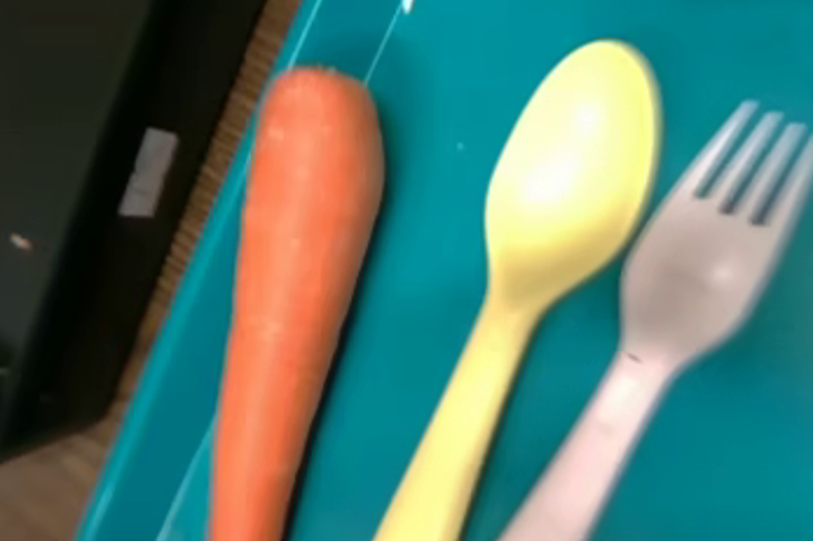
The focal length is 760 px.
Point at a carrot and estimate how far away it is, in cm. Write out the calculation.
Pixel: (312, 204)
Edge pixels: (230, 328), (333, 347)
Apparent size = √((333 - 230)² + (347 - 328)²) = 105 px
True size ≈ 2.4 cm
Distance = focal length · true size / apparent size = 760 · 2.4 / 105 = 17.4 cm
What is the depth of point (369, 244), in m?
0.186
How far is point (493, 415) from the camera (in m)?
0.175
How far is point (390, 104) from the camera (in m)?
0.184
